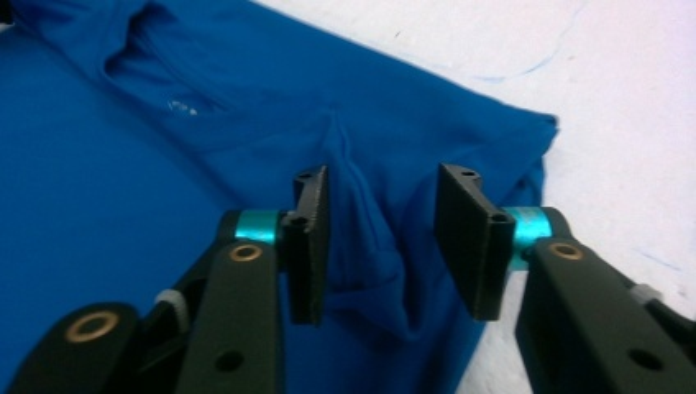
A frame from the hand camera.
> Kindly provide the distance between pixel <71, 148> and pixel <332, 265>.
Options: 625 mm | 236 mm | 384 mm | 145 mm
145 mm
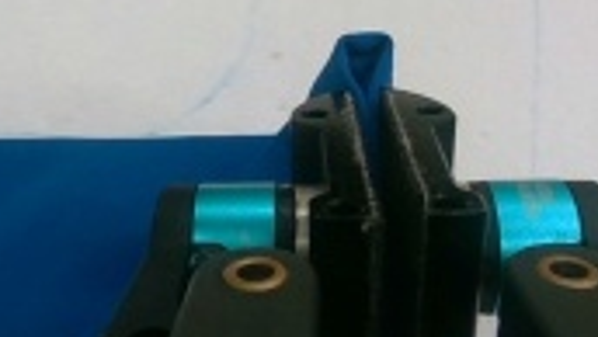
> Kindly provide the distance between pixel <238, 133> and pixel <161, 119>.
18 mm.
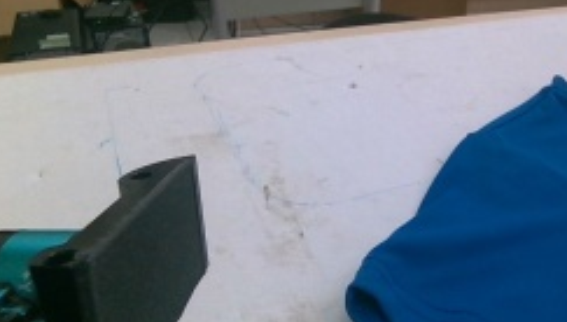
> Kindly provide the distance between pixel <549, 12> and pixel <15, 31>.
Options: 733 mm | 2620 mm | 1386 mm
1386 mm
